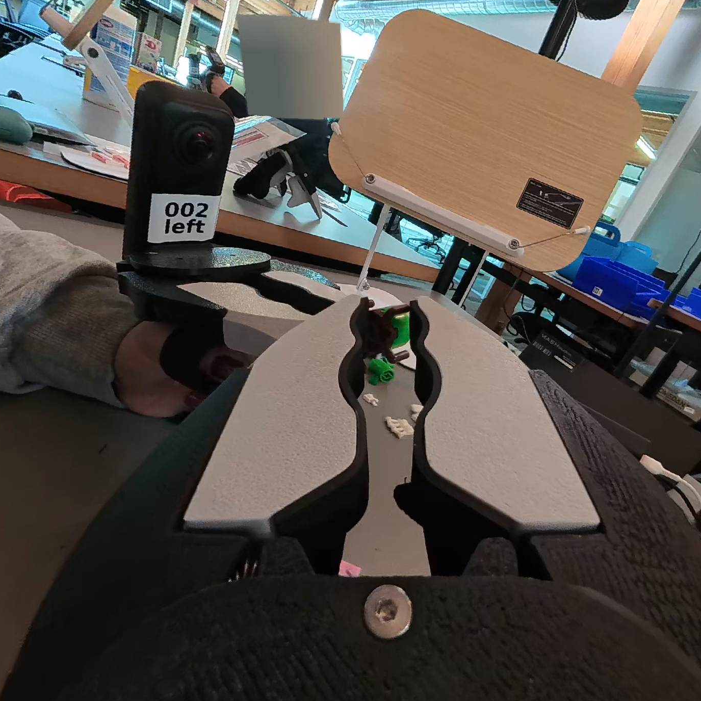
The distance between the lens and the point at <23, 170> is 45.6 centimeters.
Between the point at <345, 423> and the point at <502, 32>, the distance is 541.4 centimeters.
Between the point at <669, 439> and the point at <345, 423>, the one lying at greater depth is the point at <669, 439>.
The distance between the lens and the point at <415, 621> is 5.1 centimeters.
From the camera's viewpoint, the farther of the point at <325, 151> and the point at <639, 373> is the point at <639, 373>.
